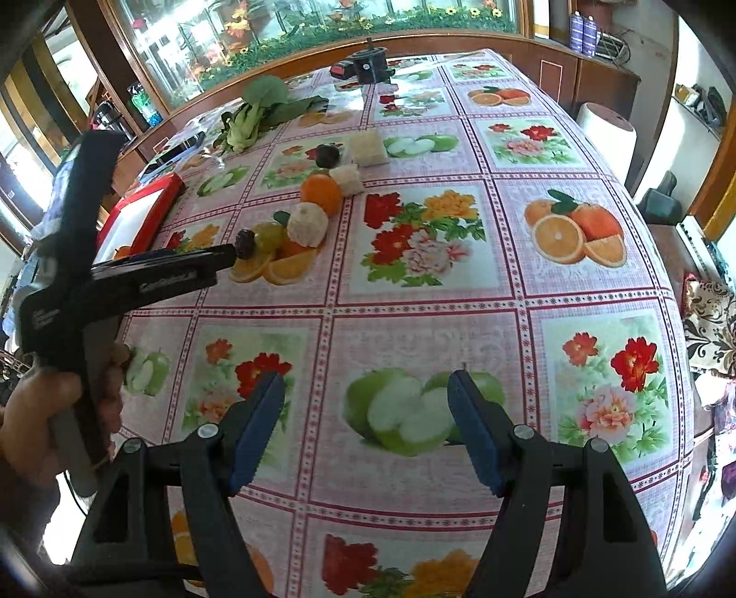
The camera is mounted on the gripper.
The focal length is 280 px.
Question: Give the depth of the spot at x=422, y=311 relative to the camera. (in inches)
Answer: 6.7 in

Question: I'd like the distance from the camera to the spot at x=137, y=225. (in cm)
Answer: 32.9 cm

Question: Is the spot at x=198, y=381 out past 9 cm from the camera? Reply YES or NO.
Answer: YES

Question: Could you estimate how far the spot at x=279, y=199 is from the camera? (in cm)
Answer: 25.3 cm

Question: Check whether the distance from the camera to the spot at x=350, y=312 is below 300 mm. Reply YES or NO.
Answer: YES

